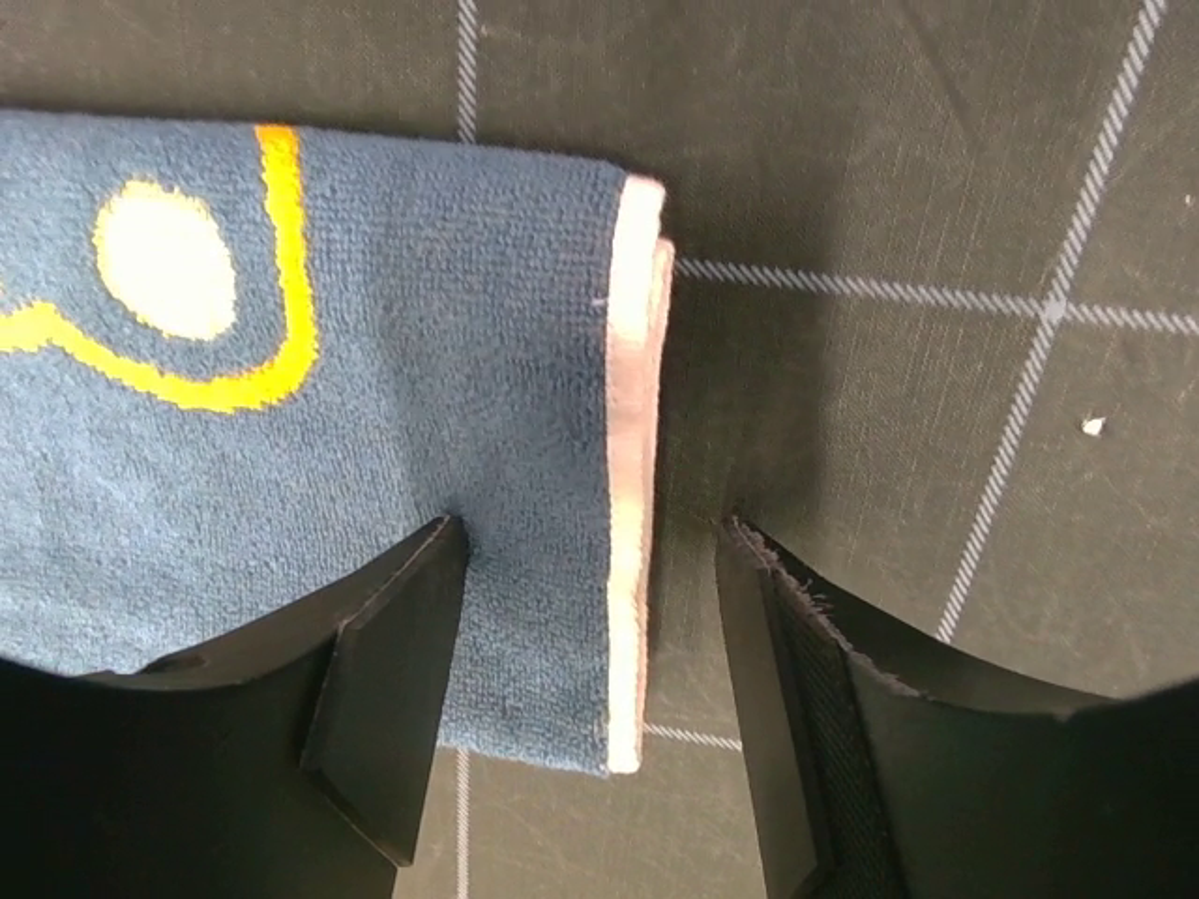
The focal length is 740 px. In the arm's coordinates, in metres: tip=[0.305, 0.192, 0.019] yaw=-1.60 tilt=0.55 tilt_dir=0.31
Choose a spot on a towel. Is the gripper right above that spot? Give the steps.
Towel: at (289, 345)
Spot straight below the gripper: (588, 537)
Gap right in the image ≈ -0.056 m
Gap up in the image ≈ 0.038 m
Image right, in the arm's axes = (cos(yaw), sin(yaw)) = (cos(-1.60), sin(-1.60)) = (-0.029, -1.000)
Image up, in the arm's axes = (-sin(yaw), cos(yaw)) = (1.000, -0.029)
Move = gap right × image right + gap up × image up = -0.056 × (-0.029, -1.000) + 0.038 × (1.000, -0.029) = (0.040, 0.055) m
Target = tip + move = (0.305, 0.192) + (0.040, 0.055) = (0.345, 0.247) m
Distance to move = √(0.040² + 0.055²) = 0.068 m
Lined up (within 0.02 m)? 0.068 ≥ 0.02, so no
